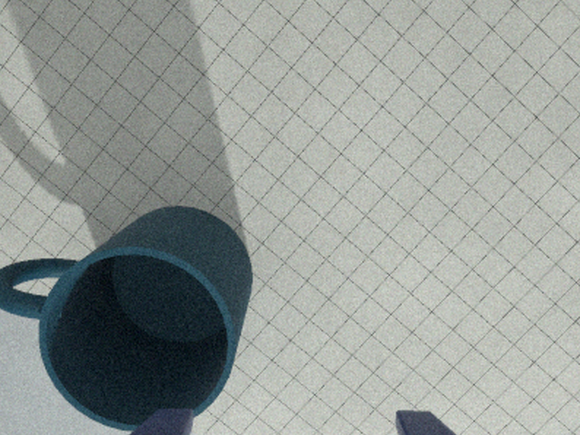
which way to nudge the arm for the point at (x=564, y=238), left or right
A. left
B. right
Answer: B
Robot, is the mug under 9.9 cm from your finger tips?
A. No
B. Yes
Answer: A
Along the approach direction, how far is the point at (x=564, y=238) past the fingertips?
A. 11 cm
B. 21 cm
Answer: B
